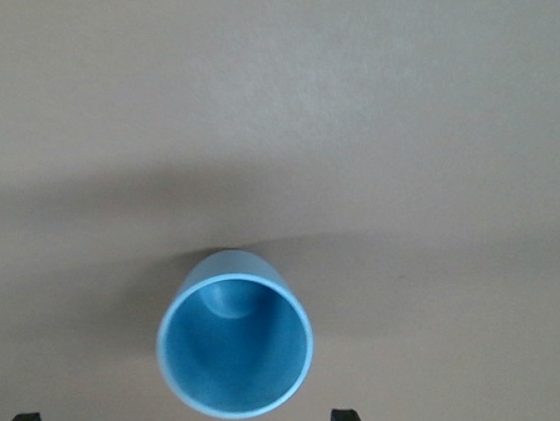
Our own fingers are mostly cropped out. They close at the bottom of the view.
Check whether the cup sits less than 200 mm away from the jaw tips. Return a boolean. True
